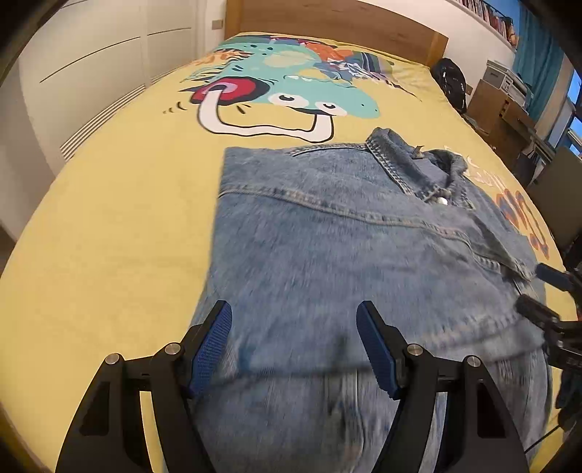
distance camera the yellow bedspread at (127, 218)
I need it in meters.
Maybe 0.205 m.
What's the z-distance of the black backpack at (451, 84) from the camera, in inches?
37.9 in, roughly.
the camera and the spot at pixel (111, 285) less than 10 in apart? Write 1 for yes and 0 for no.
1
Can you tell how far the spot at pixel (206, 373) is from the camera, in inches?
Its depth is about 3.1 in.
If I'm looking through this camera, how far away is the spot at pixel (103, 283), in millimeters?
It's roughly 159 mm from the lens.
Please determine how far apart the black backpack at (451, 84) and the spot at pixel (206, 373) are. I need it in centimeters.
Around 188.4 cm.
